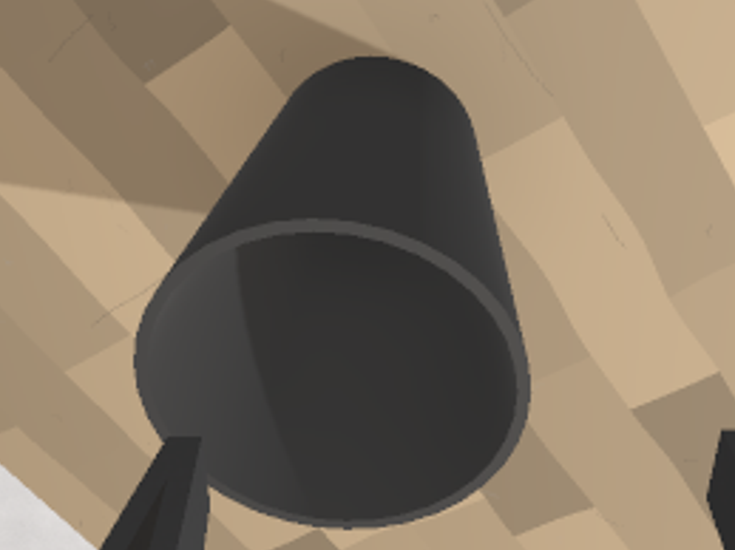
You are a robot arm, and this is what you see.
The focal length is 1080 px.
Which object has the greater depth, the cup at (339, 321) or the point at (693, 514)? The point at (693, 514).
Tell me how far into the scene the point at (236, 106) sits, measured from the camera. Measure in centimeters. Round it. 33cm.
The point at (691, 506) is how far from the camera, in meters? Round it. 0.40m.
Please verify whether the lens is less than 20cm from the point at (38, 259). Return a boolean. False
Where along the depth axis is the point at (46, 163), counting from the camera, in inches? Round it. 14in.
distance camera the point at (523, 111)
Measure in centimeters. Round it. 32cm.
